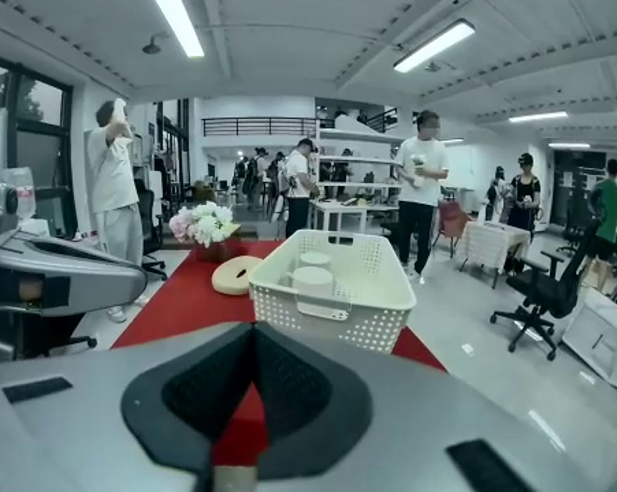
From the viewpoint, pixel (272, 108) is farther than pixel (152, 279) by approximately 2.86 m.
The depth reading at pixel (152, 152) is 2.87 m.
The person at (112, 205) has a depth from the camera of 1.06 m.
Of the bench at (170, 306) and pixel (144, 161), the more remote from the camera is pixel (144, 161).
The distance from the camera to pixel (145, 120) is 2.97 m.
